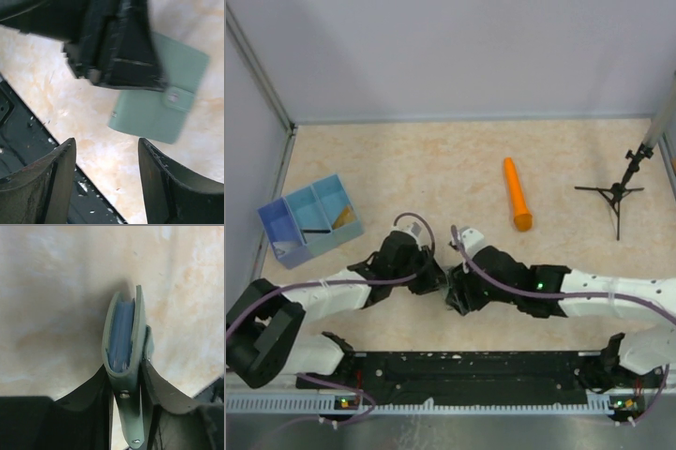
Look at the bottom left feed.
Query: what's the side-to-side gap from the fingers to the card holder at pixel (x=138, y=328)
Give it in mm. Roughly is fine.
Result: right by 6
